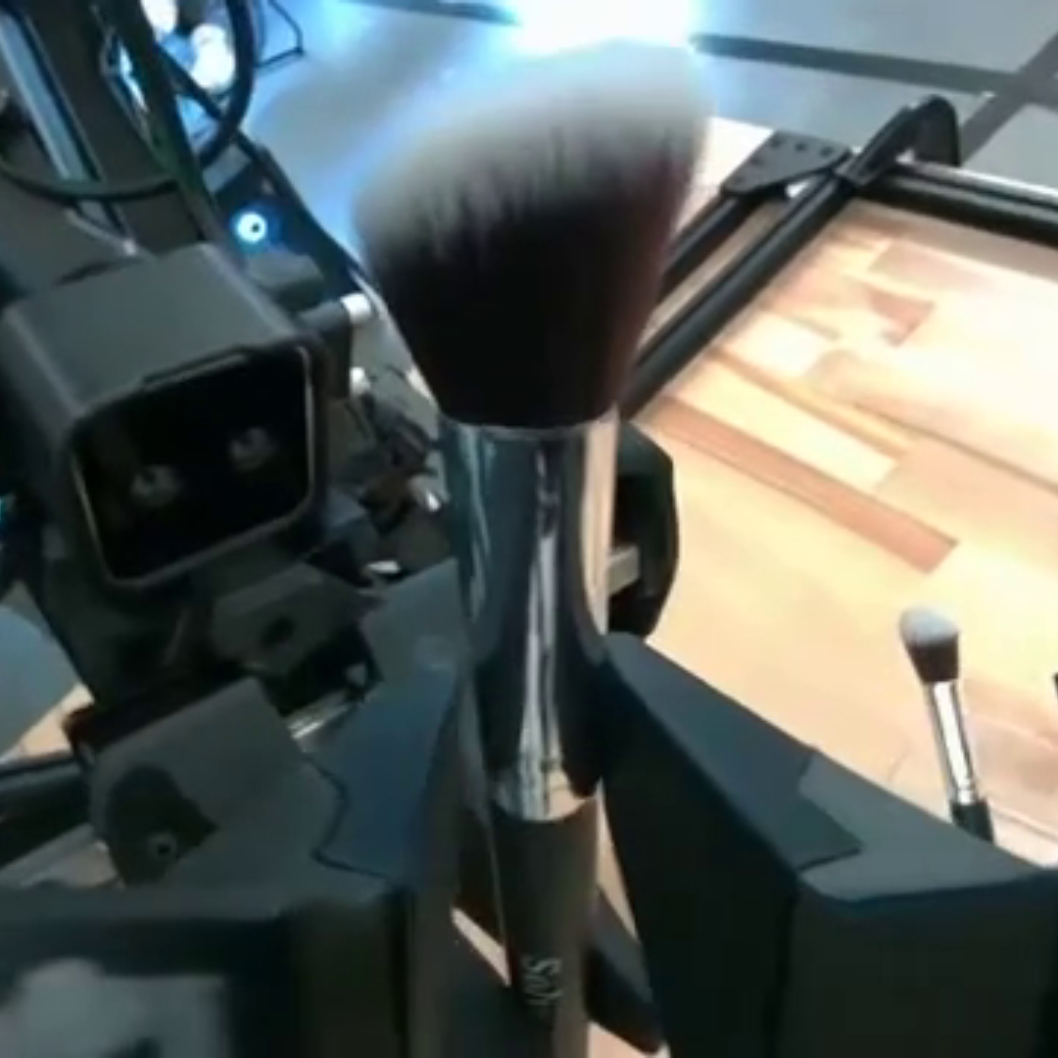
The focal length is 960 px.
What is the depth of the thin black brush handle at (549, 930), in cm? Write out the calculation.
Real span ≈ 1.0 cm
Opposite edges: (504, 930), (592, 930)
Apparent span = 592 − 504 = 88 px
Distance = focal length × real span ÷ apparent span = 960 × 1.0 ÷ 88 = 10.9 cm
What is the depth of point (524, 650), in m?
0.087
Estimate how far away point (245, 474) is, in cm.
17.2
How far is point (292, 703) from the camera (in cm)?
17.8
